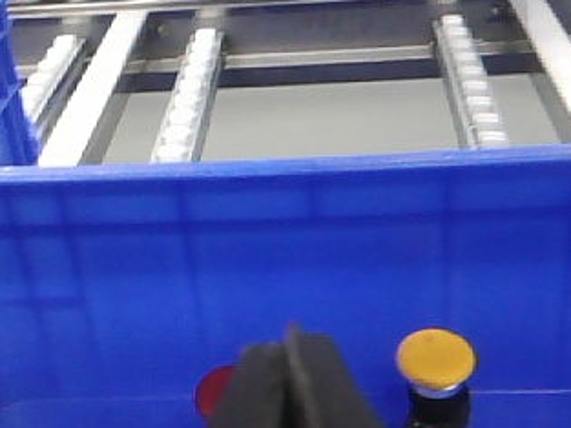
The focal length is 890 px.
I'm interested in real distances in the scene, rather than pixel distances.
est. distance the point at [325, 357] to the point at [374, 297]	388 mm
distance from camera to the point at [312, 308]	498 mm
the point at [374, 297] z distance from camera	492 mm
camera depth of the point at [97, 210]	471 mm
